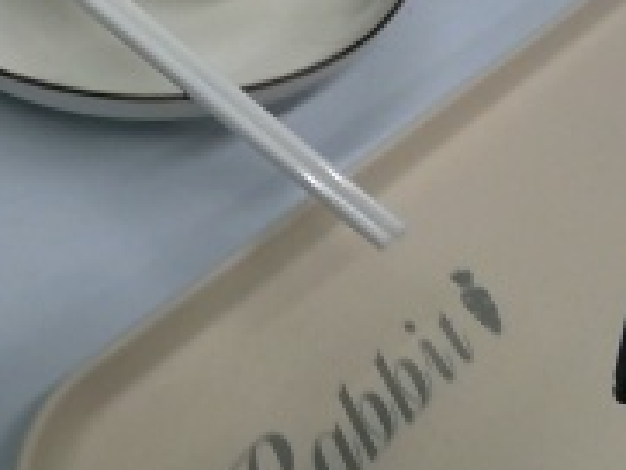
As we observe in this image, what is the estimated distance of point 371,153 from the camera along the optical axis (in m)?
0.223

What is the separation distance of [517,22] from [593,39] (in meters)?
0.028

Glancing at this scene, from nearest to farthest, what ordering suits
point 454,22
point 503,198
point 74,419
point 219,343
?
point 74,419 → point 219,343 → point 503,198 → point 454,22

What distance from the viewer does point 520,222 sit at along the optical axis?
0.228 meters

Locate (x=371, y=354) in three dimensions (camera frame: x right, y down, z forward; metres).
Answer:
(0.014, 0.030, 0.193)

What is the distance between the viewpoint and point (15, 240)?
7.85 inches

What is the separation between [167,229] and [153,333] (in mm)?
41

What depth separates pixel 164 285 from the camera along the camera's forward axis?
0.651 feet

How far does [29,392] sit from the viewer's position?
0.174 m

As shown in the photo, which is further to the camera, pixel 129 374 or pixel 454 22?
pixel 454 22

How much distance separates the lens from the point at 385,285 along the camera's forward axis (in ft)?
0.678

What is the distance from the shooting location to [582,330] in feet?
0.684

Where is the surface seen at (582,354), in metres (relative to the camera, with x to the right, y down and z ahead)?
(0.069, 0.031, 0.204)

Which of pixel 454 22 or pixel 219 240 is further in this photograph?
pixel 454 22

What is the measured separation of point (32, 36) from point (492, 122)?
0.506 feet

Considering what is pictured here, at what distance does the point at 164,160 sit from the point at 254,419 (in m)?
0.087

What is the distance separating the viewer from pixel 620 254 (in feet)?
0.745

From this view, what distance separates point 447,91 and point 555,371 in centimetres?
10.7

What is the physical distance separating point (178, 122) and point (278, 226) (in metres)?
0.058

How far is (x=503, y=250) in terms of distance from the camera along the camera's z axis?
0.221m

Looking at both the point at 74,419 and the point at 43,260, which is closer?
the point at 74,419

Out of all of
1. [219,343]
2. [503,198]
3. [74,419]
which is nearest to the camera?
[74,419]

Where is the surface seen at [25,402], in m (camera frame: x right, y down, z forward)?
(-0.068, 0.040, 0.172)
